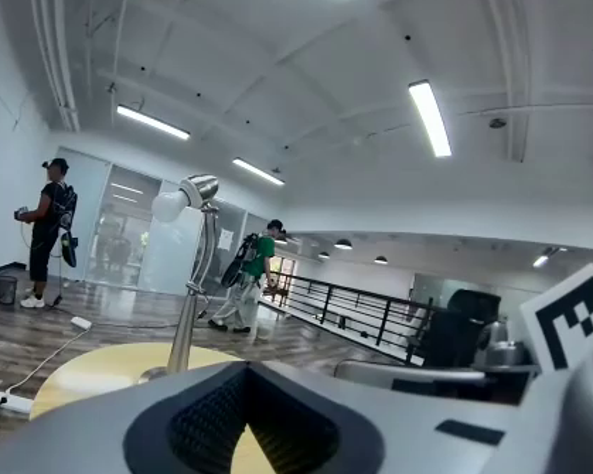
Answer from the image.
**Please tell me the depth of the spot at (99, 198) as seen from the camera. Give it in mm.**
Roughly 3073 mm

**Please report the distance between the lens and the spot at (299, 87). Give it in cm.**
Roughly 316.0 cm

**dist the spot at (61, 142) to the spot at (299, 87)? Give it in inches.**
Roughly 183.6 in

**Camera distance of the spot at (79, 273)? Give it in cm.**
Roughly 271.3 cm

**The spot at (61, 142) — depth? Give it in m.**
Roughly 2.464 m

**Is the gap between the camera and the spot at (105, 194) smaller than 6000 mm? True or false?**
True

